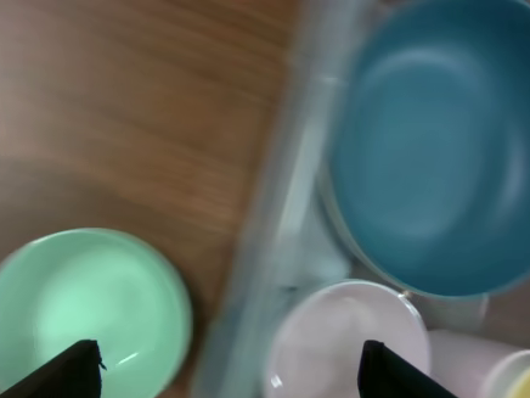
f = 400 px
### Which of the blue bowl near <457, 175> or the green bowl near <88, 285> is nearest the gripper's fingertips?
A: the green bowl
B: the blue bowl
A

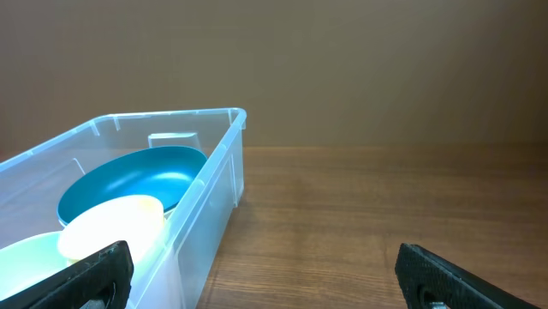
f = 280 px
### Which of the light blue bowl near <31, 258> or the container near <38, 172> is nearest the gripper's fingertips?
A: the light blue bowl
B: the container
A

